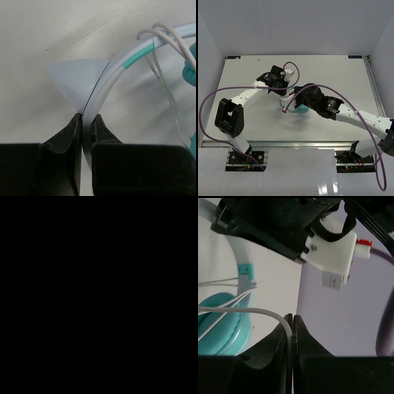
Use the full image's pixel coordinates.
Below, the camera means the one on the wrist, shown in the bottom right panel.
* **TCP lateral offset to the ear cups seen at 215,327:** left 8.4 centimeters
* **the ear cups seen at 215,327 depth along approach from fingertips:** 2.9 centimeters
